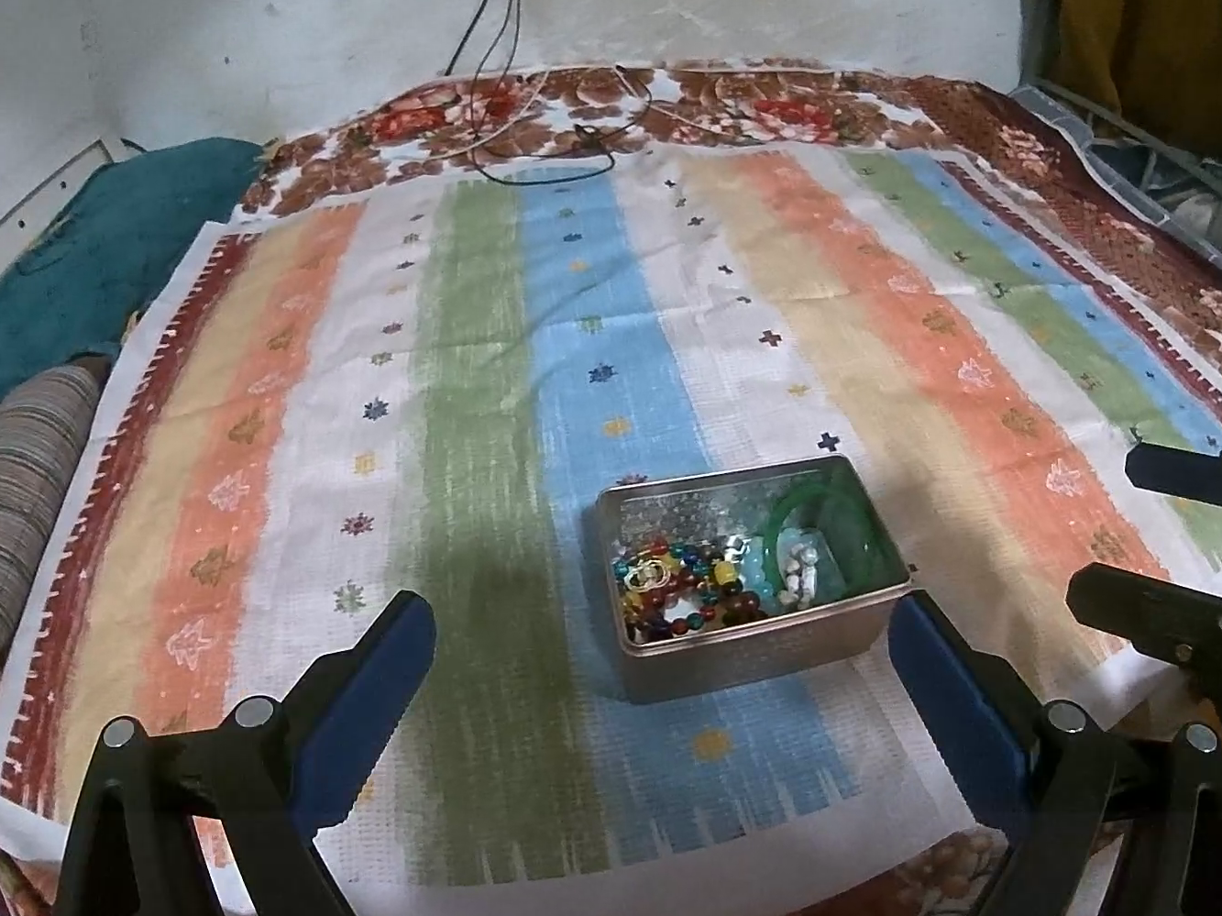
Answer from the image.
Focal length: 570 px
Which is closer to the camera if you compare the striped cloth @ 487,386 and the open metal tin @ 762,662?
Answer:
the open metal tin
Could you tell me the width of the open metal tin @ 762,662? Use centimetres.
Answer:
11.1 centimetres
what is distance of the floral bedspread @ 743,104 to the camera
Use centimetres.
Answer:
86.6 centimetres
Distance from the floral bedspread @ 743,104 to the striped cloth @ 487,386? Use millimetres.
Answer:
761 millimetres
